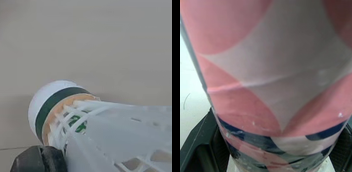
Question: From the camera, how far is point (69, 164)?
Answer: About 7.7 centimeters.

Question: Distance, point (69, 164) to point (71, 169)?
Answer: About 0.3 centimeters.

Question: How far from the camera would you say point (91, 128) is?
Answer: About 9.5 centimeters.

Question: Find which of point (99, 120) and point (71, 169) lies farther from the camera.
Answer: Point (99, 120).

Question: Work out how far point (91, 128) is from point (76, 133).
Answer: About 0.6 centimeters.

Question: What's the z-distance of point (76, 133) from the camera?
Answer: About 9.2 centimeters.

